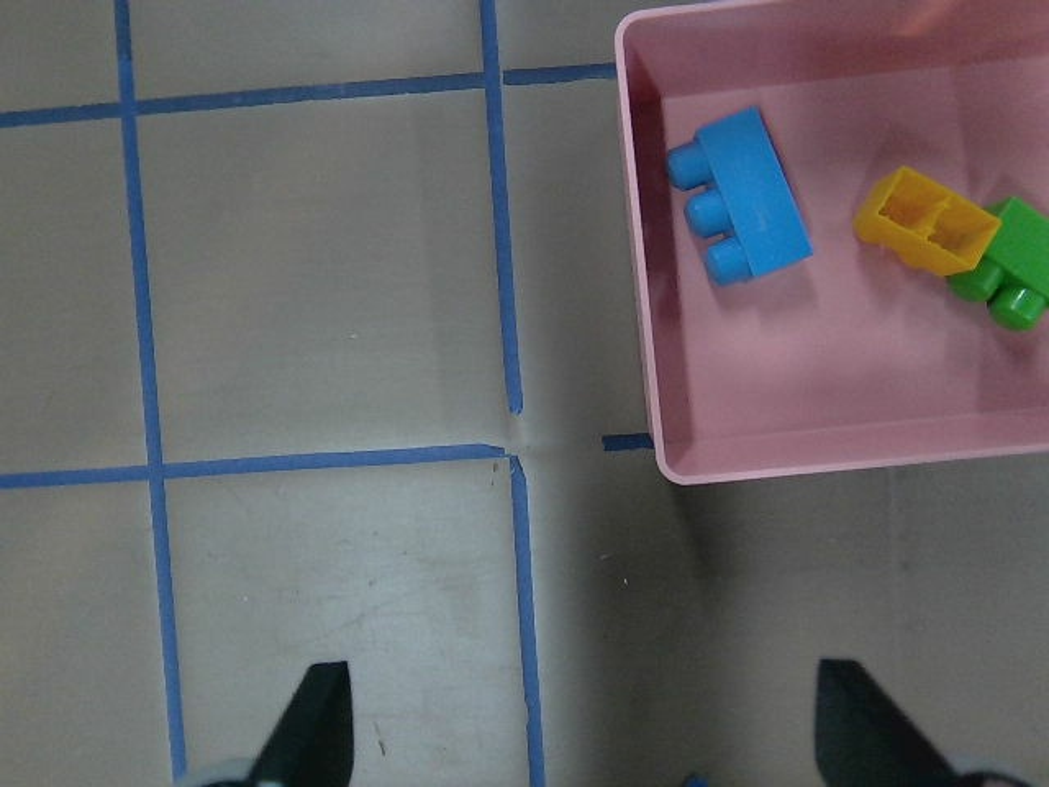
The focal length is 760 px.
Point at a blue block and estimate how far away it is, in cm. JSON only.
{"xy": [748, 205], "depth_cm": 44.9}
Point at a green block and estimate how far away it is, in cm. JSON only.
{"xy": [1010, 277], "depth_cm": 45.2}
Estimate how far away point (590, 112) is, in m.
0.49
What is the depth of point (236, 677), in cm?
50.8
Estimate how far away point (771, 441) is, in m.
0.48
